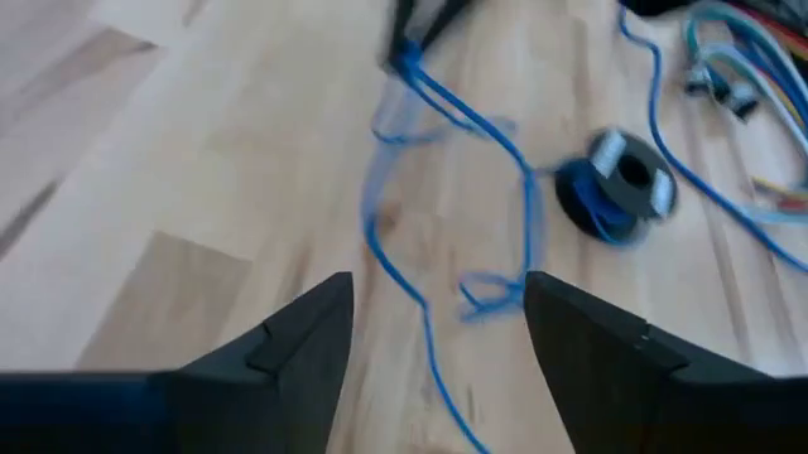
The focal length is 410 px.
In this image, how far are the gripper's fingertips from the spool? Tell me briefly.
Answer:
It measures 17.9 centimeters.
